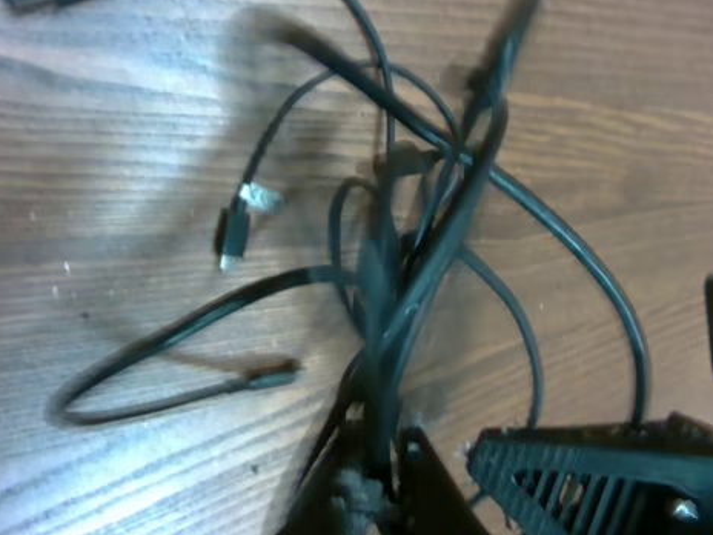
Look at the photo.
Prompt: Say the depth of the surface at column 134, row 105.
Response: It's 21.0 centimeters away.

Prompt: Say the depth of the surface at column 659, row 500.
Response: It's 15.0 centimeters away.

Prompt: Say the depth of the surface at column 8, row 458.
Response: It's 21.4 centimeters away.

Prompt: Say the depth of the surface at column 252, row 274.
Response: It's 24.7 centimeters away.

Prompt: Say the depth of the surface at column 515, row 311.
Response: It's 33.7 centimeters away.

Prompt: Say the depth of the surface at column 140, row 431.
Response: It's 23.7 centimeters away.

